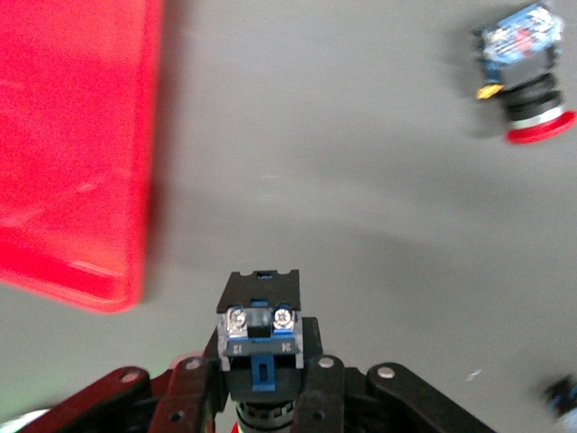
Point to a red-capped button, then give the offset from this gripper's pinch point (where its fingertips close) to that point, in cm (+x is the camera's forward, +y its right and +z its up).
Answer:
(527, 86), offset (3.2, 14.4, 13.8)

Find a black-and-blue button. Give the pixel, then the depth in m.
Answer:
(260, 338), 0.112 m

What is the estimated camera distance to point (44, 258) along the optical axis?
343mm

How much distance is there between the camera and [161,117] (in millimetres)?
264

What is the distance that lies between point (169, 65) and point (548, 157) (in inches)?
10.60

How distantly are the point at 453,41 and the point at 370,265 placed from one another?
172 mm

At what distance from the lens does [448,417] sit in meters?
0.090

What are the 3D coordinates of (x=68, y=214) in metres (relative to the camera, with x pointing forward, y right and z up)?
(0.317, -0.204, 0.006)

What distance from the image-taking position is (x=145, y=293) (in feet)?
1.141

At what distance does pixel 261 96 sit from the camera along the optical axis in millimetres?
246

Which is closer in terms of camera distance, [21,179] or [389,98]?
[389,98]

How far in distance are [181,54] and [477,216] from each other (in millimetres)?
244

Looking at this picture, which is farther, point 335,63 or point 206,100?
point 206,100

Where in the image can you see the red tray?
[63,153]

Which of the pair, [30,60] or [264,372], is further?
[30,60]

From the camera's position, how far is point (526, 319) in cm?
29.4

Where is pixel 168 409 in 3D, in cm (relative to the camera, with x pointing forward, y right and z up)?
(8.9, -3.2, -4.9)

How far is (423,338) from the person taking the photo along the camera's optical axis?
1.050 feet

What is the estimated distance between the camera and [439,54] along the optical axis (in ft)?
0.717

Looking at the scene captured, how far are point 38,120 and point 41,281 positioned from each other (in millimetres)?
154
